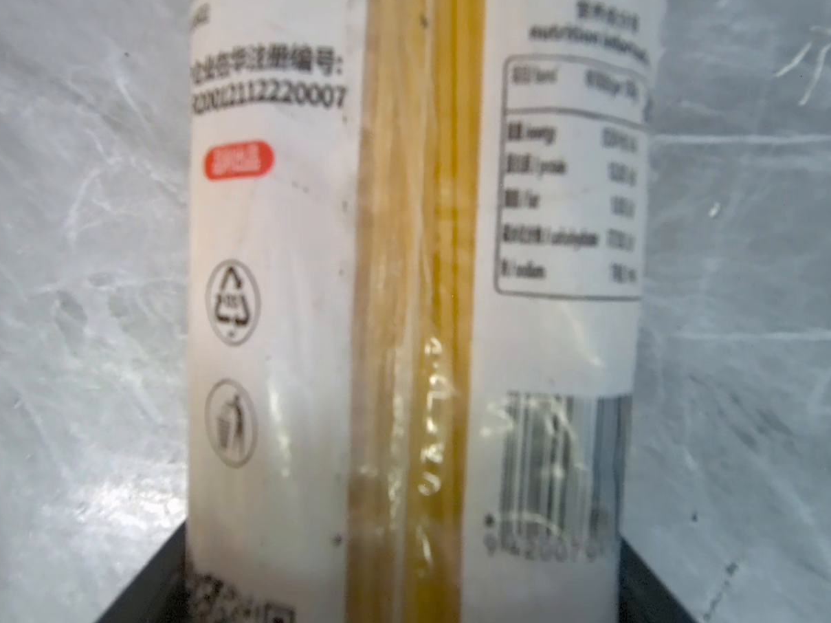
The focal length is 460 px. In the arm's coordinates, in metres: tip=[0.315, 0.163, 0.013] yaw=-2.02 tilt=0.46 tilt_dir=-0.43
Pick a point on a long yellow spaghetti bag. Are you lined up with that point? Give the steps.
Long yellow spaghetti bag: at (429, 6)
Going straight down, the gripper lands at: (407, 510)
Error right in the picture ≈ 0.003 m
Error up in the picture ≈ 0.083 m
Picture right, in the arm's axes = (cos(yaw), sin(yaw)) = (cos(-2.02), sin(-2.02)) = (-0.434, -0.901)
Picture up, in the arm's axes = (-sin(yaw), cos(yaw)) = (0.901, -0.434)
Move = error right * picture right + error up * picture up = 0.003 * (-0.434, -0.901) + 0.083 * (0.901, -0.434) = (0.073, -0.039) m
New position = tip + move = (0.315, 0.163) + (0.073, -0.039) = (0.388, 0.124) m
Distance to move = sqrt(0.073^2 + (-0.039)^2) = 0.083 m
Lined up (within 0.02 m)? 0.083 >= 0.02, so no
